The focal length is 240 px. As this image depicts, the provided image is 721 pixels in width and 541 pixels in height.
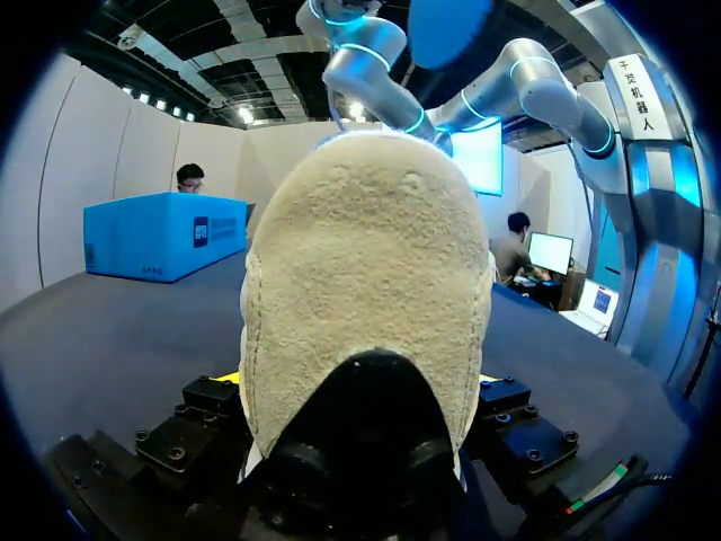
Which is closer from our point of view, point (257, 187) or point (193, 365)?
point (193, 365)

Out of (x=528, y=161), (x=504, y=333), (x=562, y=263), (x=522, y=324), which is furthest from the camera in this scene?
(x=528, y=161)

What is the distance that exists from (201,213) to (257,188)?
2301 mm

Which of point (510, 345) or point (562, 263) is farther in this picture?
point (562, 263)

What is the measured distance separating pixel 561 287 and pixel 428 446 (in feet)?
8.71

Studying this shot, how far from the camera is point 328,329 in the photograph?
5.2 centimetres

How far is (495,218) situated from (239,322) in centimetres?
237.6

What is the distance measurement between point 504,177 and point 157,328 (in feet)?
8.71

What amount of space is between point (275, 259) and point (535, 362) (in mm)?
242

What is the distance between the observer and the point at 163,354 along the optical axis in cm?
13.5

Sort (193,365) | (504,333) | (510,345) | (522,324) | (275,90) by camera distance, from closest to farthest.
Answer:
(193,365) → (510,345) → (504,333) → (522,324) → (275,90)

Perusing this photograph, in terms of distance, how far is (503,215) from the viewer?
79.12 inches

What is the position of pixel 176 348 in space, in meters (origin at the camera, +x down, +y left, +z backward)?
(0.060, 0.149, -0.147)

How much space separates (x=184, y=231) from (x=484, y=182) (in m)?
1.79

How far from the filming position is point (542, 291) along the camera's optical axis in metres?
1.72

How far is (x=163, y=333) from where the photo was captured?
0.16 meters

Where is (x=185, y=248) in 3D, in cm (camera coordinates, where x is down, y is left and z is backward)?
(-4.7, 29.1, -32.3)

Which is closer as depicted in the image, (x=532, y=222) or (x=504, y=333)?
(x=504, y=333)

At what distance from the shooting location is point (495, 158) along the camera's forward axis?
4.512 feet

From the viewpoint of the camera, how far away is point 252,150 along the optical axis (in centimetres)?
225.3

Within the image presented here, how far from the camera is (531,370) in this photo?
0.530 ft

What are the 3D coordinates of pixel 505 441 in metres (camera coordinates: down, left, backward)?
(0.045, -0.040, -0.044)

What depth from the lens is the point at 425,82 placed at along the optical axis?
333.3 centimetres
